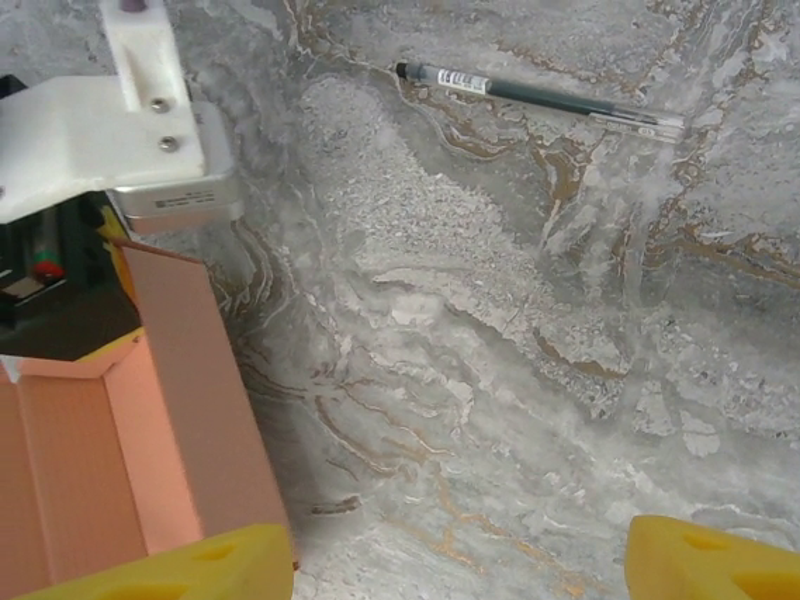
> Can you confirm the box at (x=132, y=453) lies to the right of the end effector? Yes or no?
no
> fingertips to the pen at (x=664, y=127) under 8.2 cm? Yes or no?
no
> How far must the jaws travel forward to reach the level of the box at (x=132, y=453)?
approx. 5.8 in
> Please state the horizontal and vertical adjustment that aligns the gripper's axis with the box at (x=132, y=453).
left by 6.1 in, down by 3.6 in
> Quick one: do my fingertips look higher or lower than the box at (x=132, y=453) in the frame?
lower
